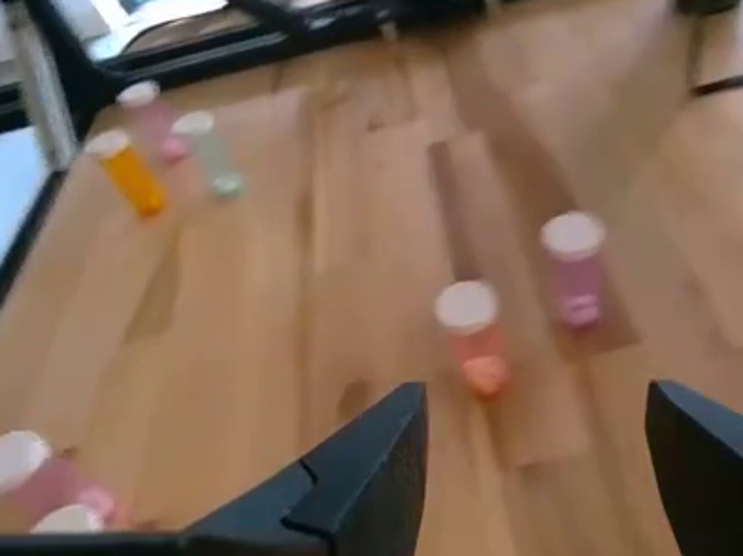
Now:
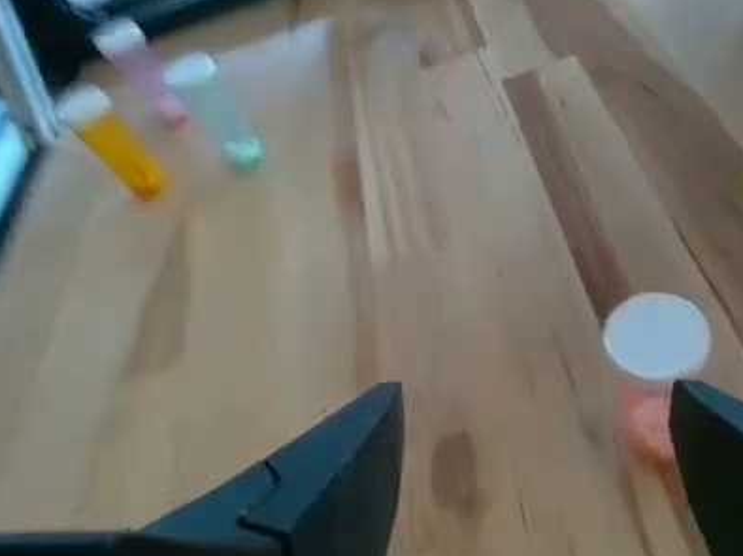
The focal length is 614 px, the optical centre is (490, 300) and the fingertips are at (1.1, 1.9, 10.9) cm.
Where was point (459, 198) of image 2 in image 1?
[383, 228]
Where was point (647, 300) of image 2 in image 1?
[464, 286]
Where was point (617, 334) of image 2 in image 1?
[442, 309]
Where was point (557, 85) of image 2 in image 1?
[465, 152]
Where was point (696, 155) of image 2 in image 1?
[548, 208]
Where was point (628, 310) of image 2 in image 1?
[449, 293]
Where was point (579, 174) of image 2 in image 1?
[468, 216]
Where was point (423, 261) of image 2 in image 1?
[352, 269]
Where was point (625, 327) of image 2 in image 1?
[449, 300]
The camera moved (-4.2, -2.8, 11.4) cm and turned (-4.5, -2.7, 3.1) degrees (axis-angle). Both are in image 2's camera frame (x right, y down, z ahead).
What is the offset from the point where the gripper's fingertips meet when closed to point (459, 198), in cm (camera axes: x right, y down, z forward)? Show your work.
Same point in image 1: (383, 228)
Lens distortion: small
Corrected for the turn = (383, 228) rotated by (4.5, 2.7, -3.1) degrees = (406, 184)
Parallax in x = 406 - 459 = -53 px
Pixels from centre = 406 - 490 = -84 px
Depth = (focal length * move right - pixels from centre * move ahead) / parallax = (614 * (-4.2) - (-84) * 11.4) / (-53) = (-2578.8 - (-957.6)) / (-53) = -1621.2 / (-53) = 30.6 cm
Right of the camera = (x - centre x) * depth / focal length = (459 - 490) * 30.6 / 614 = -1.5 cm
Down from the camera = (y - centre y) * depth / focal length = (198 - 300) * 30.6 / 614 = -5.1 cm
Offset = (right, down, depth) - fingertips = (-1.5, -5.1, 30.6) - (1.1, 1.9, 10.9) = (-2.6, -7.0, 19.7) cm
Is that point where the fingertips would close? no
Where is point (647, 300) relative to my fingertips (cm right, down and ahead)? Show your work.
Same point in image 1: (464, 286)
Lens distortion: small
Corrected for the turn = (464, 286) rotated by (4.5, 2.7, -3.1) degrees = (491, 238)
Parallax in x = 491 - 647 = -156 px
Pixels from centre = 491 - 490 = 1 px
Depth = (focal length * move right - pixels from centre * move ahead) / parallax = (614 * (-4.2) - 1 * 11.4) / (-156) = (-2578.8 - 11.4) / (-156) = -2590.2 / (-156) = 16.6 cm
Right of the camera = (x - centre x) * depth / focal length = (647 - 490) * 16.6 / 614 = 4.2 cm
Down from the camera = (y - centre y) * depth / focal length = (300 - 300) * 16.6 / 614 = 0.0 cm
Offset = (right, down, depth) - fingertips = (4.2, 0.0, 16.6) - (1.1, 1.9, 10.9) = (3.1, -1.9, 5.7) cm
Is that point where the fingertips would close? no
